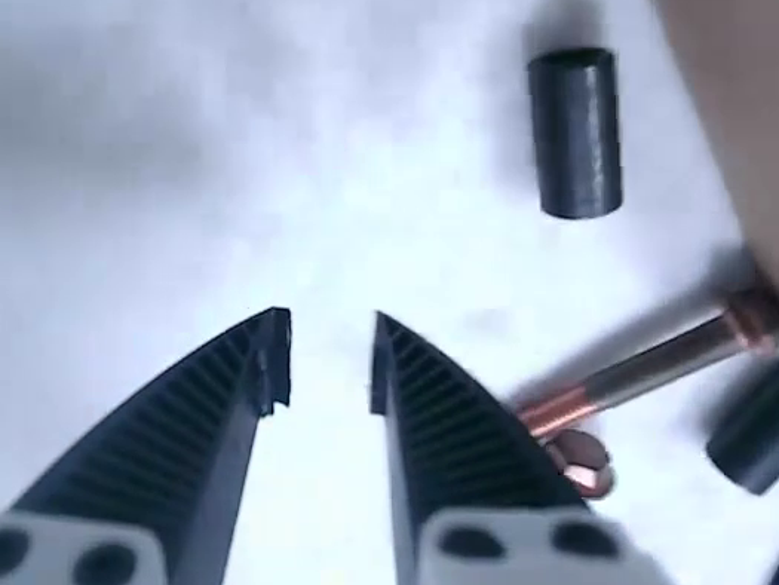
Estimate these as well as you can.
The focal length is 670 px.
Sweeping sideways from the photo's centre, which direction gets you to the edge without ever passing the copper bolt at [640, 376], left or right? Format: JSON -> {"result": "left"}
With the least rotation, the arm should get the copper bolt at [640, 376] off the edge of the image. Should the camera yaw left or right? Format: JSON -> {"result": "left"}
